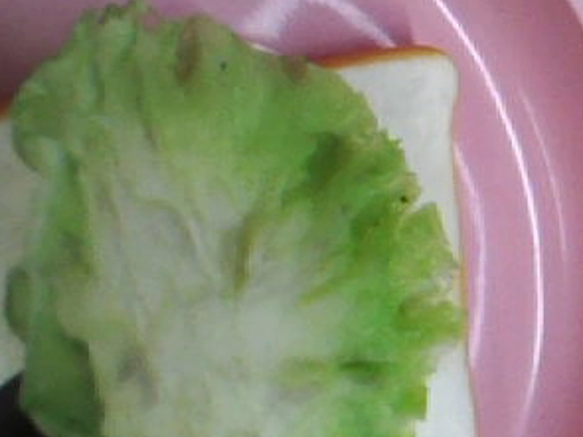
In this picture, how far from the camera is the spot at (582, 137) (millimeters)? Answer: 212 millimeters
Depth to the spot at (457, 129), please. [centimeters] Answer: 21.0 centimeters
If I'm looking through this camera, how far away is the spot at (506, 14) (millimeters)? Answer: 201 millimeters
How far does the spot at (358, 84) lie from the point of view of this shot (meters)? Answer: 0.183 meters
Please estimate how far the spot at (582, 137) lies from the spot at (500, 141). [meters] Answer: 0.018 meters
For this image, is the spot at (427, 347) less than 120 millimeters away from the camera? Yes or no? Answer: no
